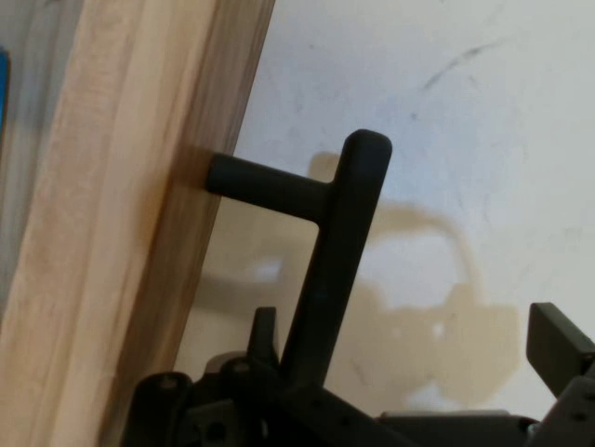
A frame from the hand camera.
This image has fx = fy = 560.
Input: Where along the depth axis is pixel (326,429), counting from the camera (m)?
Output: 0.10 m
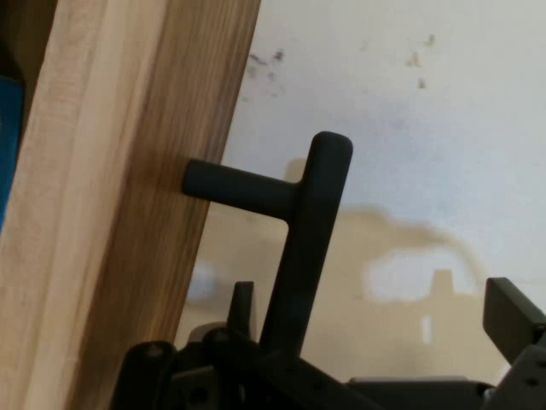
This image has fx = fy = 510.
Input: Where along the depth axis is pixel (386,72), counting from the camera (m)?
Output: 0.24 m
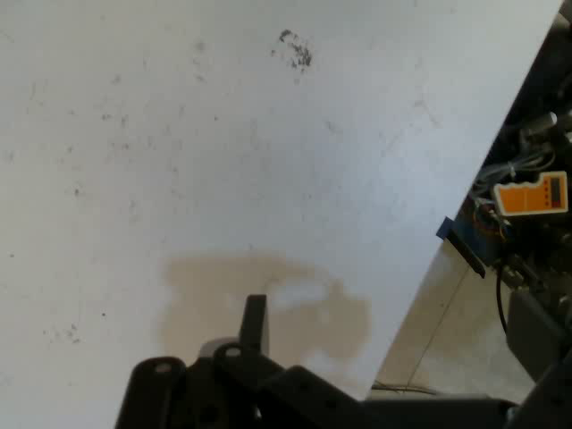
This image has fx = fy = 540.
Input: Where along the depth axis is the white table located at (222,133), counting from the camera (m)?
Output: 0.46 m
